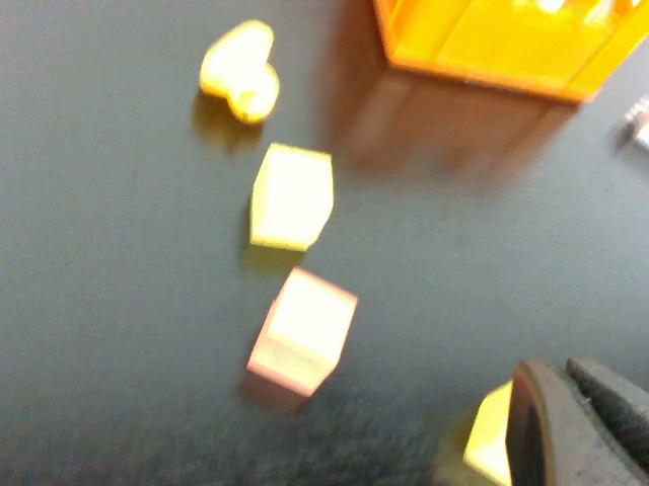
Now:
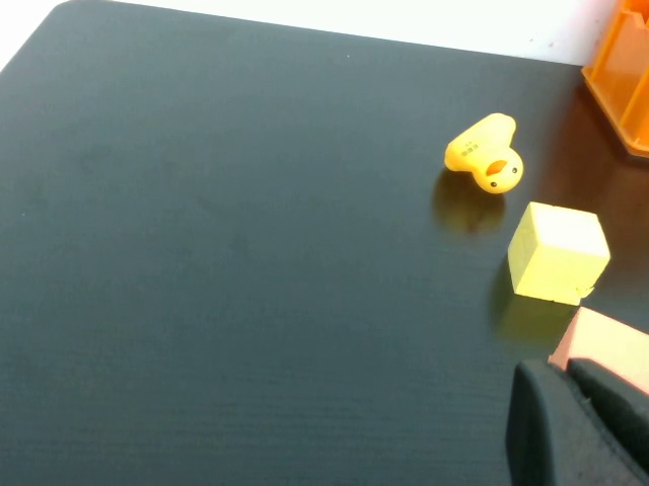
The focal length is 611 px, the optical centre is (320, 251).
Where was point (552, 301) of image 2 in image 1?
[283, 249]
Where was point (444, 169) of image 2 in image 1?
[200, 89]
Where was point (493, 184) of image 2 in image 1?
[245, 115]
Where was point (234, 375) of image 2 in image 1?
out of view
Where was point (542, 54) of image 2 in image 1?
out of view
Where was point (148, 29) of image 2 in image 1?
out of view
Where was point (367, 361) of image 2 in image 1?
[94, 329]
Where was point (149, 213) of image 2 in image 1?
out of view
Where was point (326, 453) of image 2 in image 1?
[43, 431]
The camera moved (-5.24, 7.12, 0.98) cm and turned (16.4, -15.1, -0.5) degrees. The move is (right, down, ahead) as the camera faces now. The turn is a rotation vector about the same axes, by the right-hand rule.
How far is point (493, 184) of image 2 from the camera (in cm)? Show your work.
Match in image 1: (245, 115)
Lens distortion: small
Without the rotation = (245, 115) rotated by (-16.4, 15.1, 0.5) degrees = (408, 293)
Shift in y = 293 - 184 = 109 px
Pixels from centre = 293 - 251 = 42 px
Depth = (focal length · move down - pixels from centre · move ahead) / shift = (611 · 7.12 - 42 · 0.98) / 109 = (4350.32 - 41.16) / 109 = 4309.16 / 109 = 39.5 cm
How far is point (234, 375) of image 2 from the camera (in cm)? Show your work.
Match in image 1: out of view, so can't triangulate
Estimated depth ≈ 26.5 cm
